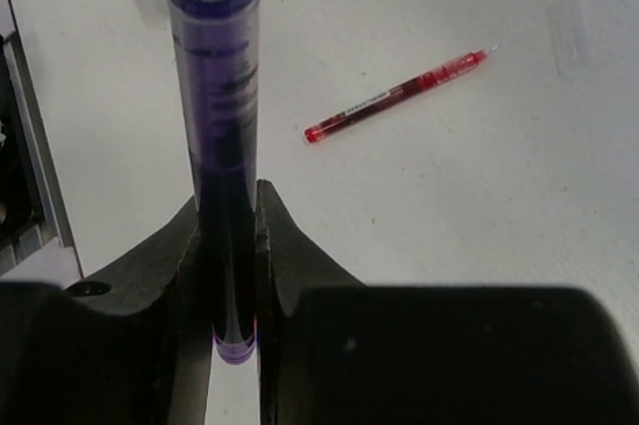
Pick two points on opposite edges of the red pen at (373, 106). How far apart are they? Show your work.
True span ≈ 11.8 cm
Endpoints: (305, 138), (487, 53)
Span in the image = sqrt((487 - 305)^2 + (138 - 53)^2) = 201 px
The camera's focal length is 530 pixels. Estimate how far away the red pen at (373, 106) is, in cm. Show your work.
Distance from the camera = focal length * true span / span in the image = 530 * 11.8 / 201 = 31.1 cm
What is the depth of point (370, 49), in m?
0.346
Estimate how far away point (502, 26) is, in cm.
31.2
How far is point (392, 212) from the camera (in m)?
0.304
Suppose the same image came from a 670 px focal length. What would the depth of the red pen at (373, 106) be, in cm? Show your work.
Distance from the camera = focal length * true span / span in the image = 670 * 11.8 / 201 = 39.3 cm
